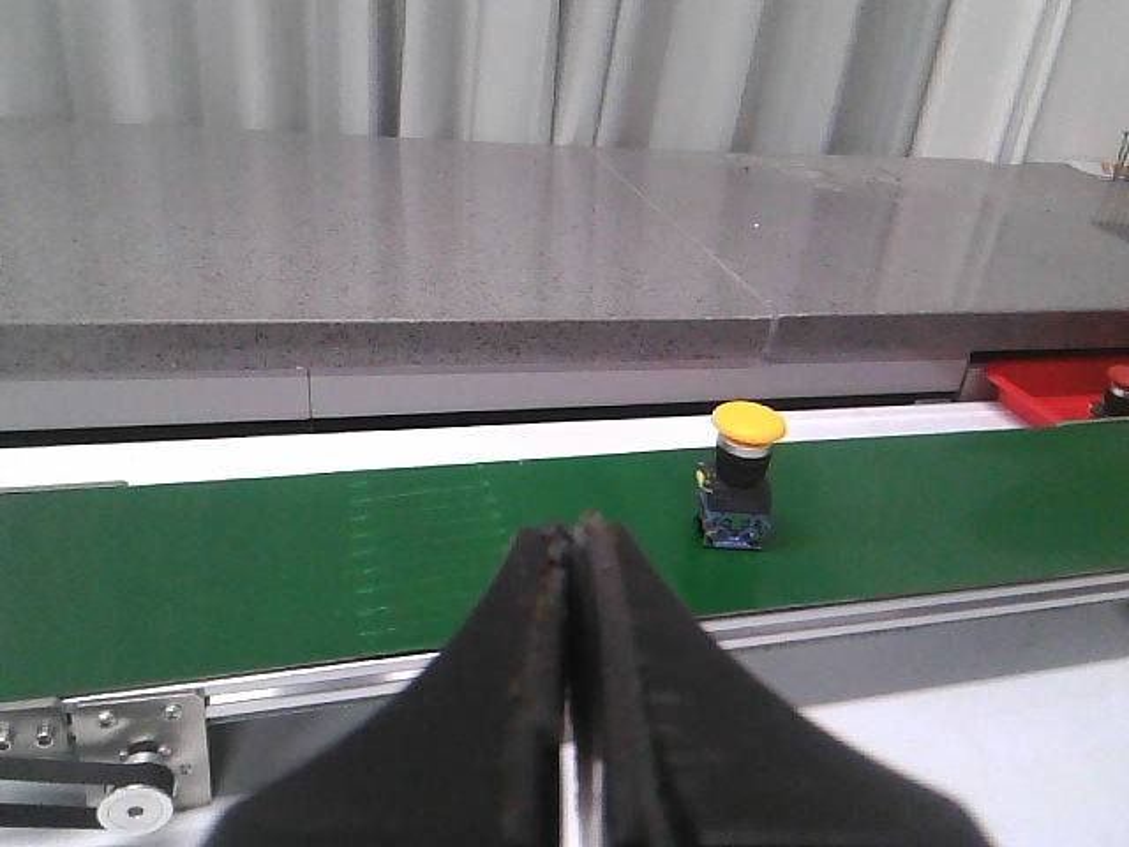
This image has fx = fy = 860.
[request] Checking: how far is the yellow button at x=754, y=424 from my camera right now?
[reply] 44.5 cm.
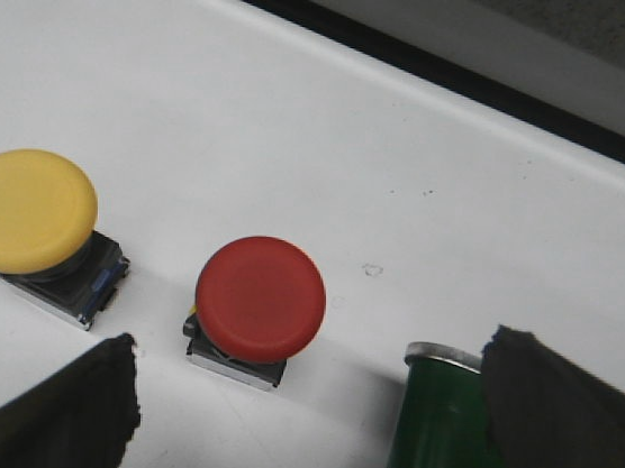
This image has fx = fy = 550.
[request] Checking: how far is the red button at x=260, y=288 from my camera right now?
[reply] 16.1 cm.
